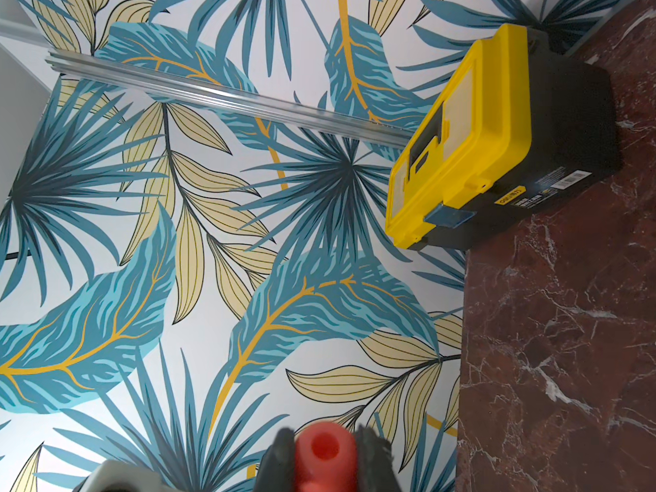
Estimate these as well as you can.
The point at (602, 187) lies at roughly 41.7 cm from the camera.
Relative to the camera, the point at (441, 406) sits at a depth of 70.0 cm.
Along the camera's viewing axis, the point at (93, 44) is 67.8 cm out.
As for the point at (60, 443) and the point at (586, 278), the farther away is the point at (60, 443).
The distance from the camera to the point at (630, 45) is 41.6 cm.
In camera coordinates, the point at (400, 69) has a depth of 63.5 cm.
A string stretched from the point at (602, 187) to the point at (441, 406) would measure 48.9 cm.
